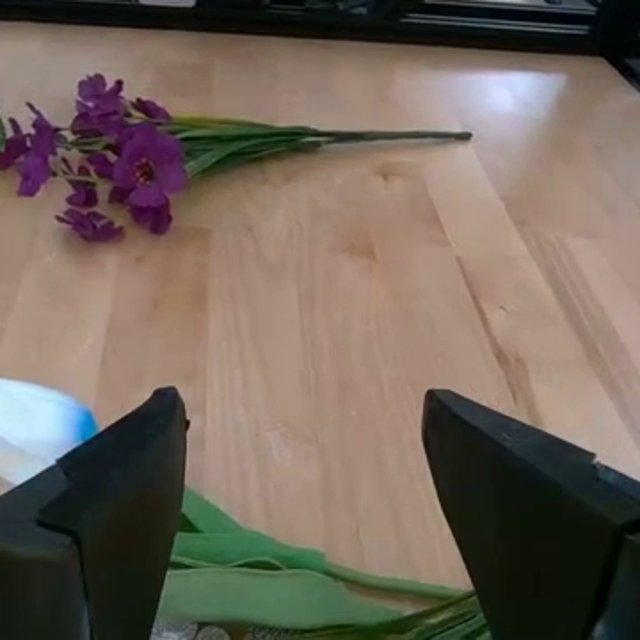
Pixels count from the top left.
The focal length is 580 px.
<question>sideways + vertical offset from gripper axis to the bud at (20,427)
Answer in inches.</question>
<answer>The gripper should go 3.3 inches to the left and 1.4 inches down.</answer>
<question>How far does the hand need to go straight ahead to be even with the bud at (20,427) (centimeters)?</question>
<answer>Around 6.2 centimeters to go.</answer>
